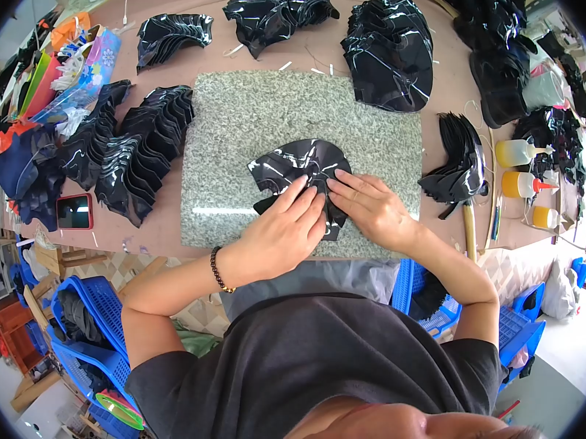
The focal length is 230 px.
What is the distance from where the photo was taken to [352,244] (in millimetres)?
347

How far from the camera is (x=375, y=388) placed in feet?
0.529

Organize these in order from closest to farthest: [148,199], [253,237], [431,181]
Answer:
[253,237]
[148,199]
[431,181]

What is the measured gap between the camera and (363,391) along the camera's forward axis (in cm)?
15.9

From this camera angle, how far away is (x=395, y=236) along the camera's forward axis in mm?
290

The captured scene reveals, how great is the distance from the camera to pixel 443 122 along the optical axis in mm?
327

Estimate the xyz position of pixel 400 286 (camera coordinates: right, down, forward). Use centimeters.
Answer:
(40.8, 25.4, 75.8)

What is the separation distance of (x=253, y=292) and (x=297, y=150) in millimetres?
251

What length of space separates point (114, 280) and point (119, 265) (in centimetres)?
10.4

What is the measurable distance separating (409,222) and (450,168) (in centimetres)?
14.9

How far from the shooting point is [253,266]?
0.845ft

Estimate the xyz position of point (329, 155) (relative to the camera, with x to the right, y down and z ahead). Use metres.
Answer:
(0.055, -0.096, 0.325)

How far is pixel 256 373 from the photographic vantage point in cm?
18.7

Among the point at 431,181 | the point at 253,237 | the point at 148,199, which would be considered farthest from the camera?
the point at 431,181

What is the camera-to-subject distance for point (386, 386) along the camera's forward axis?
0.536 feet

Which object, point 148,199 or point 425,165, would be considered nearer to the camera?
point 148,199

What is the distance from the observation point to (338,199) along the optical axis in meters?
0.320

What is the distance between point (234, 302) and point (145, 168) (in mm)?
303

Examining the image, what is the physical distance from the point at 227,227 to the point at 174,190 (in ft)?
0.398

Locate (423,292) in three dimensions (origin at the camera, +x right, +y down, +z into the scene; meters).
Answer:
(0.554, 0.306, 0.800)

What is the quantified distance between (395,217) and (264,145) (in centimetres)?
21.6
